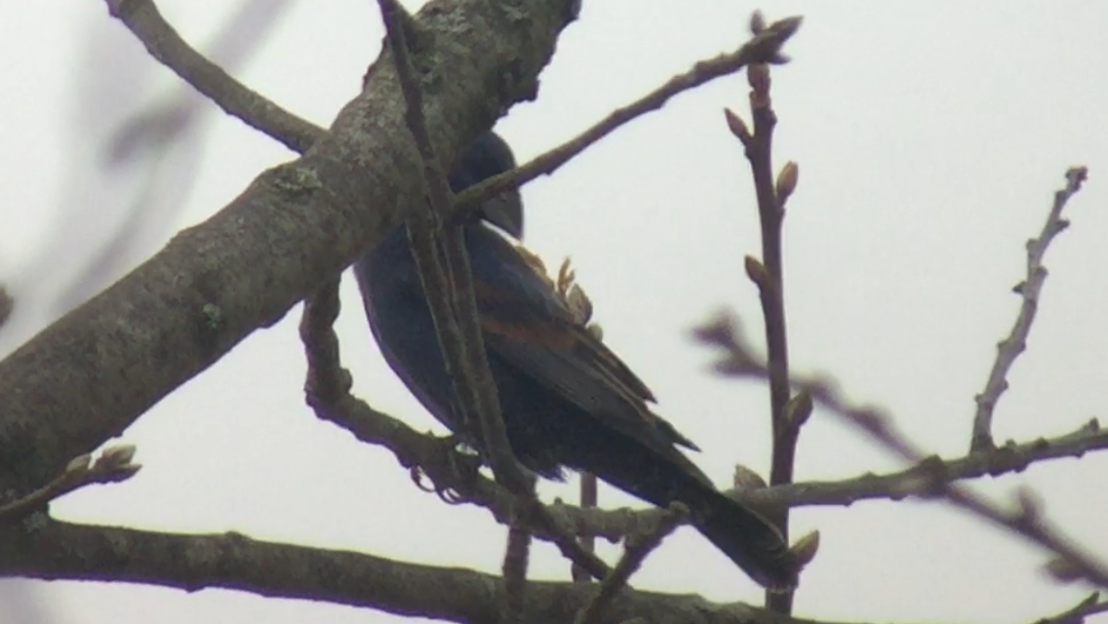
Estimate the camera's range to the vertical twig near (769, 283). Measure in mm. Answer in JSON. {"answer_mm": 507}
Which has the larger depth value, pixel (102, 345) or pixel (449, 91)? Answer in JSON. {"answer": "pixel (449, 91)"}
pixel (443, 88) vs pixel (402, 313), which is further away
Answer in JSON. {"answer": "pixel (402, 313)"}
